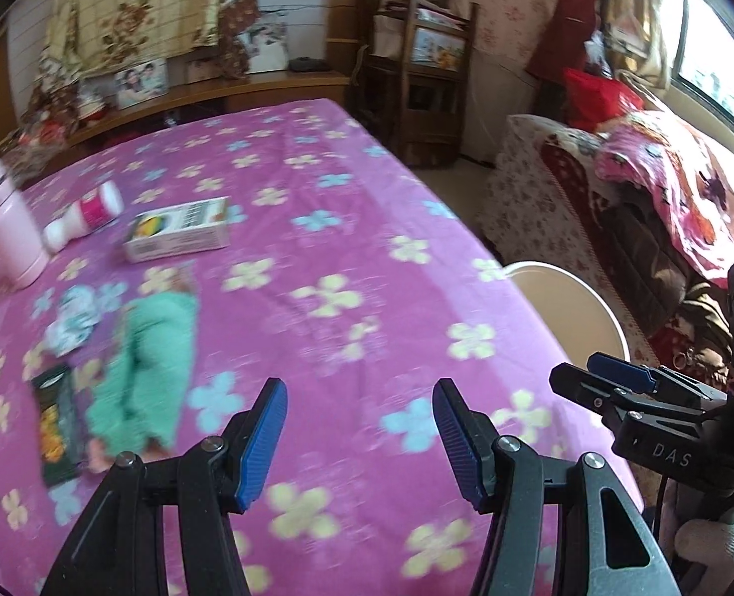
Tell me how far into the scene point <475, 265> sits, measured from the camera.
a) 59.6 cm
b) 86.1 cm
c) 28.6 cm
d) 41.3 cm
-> c)
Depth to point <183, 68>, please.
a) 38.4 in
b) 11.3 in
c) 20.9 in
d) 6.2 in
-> a)
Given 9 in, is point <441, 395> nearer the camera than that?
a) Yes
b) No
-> a)
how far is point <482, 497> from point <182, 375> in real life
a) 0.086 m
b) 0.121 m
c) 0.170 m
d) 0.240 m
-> c)
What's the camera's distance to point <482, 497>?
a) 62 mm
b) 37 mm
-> a)
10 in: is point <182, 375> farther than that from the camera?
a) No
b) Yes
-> a)
